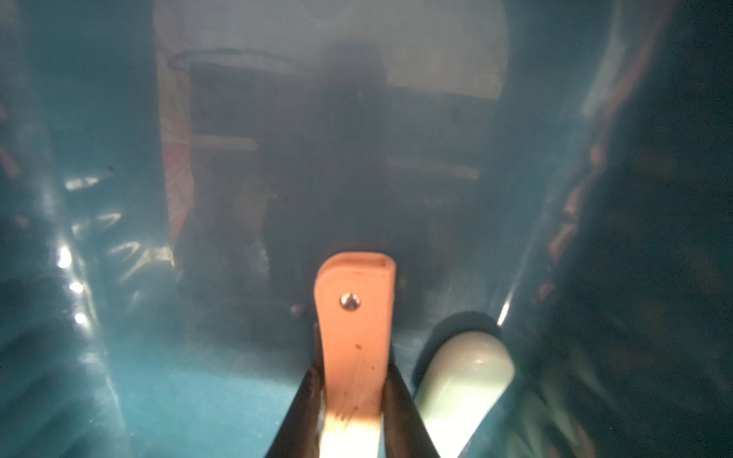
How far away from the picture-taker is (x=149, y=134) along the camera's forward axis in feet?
0.213

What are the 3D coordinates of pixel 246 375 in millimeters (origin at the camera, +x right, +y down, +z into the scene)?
(-44, 50, 98)

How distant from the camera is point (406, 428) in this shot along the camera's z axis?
68 mm

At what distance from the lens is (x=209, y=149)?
0.067m

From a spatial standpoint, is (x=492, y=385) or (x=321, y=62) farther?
(x=492, y=385)

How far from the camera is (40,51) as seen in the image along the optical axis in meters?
0.057

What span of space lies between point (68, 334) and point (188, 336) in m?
0.036

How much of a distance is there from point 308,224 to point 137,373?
0.279ft

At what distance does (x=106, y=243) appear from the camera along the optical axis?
0.247 ft

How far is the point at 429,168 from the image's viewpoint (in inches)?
2.83

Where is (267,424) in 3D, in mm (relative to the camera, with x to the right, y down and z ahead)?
(-39, 73, 108)

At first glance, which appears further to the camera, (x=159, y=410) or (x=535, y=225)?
(x=159, y=410)

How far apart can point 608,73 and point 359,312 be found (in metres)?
0.081

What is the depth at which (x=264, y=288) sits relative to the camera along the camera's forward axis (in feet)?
0.277

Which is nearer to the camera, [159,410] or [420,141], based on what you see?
[420,141]

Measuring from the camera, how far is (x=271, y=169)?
7.0 cm

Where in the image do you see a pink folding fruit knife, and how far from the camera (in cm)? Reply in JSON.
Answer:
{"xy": [353, 319], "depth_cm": 7.5}

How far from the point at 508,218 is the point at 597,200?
23 millimetres
